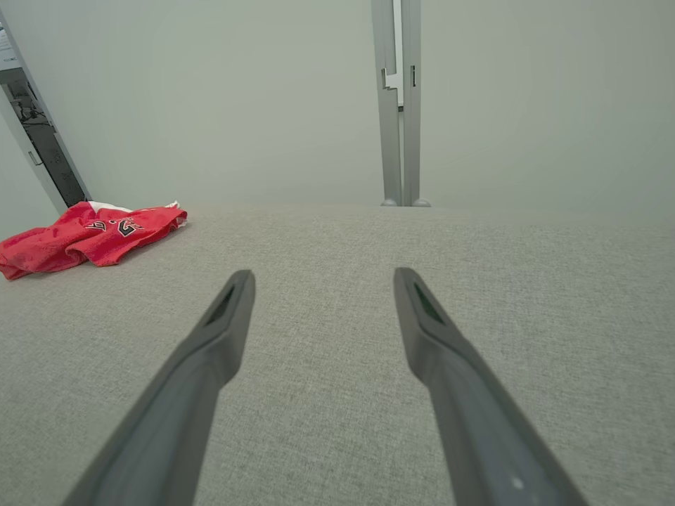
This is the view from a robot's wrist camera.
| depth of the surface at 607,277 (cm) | 28 |
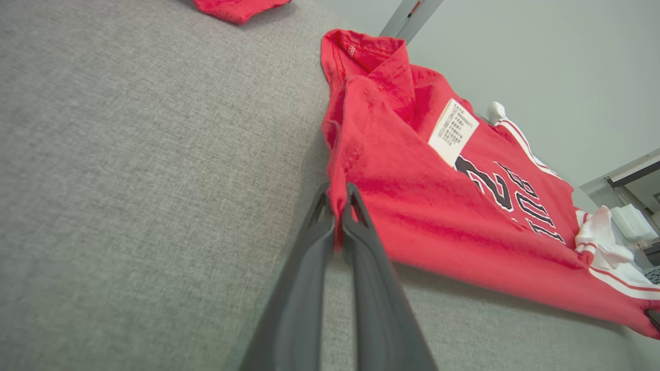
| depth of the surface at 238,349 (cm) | 10 |
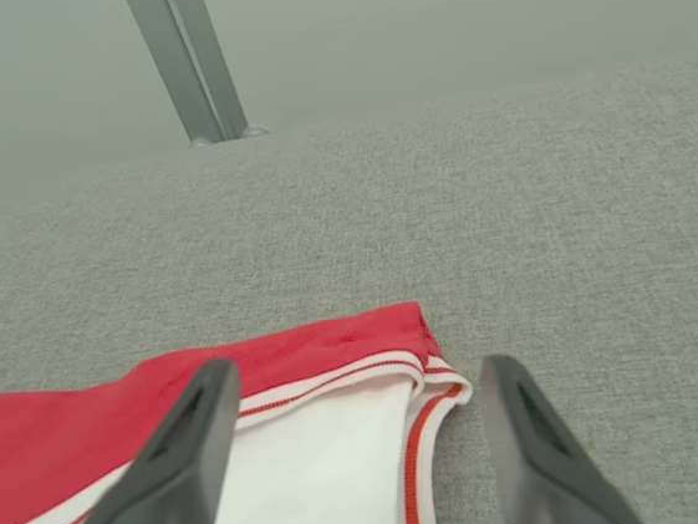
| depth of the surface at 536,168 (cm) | 29 |
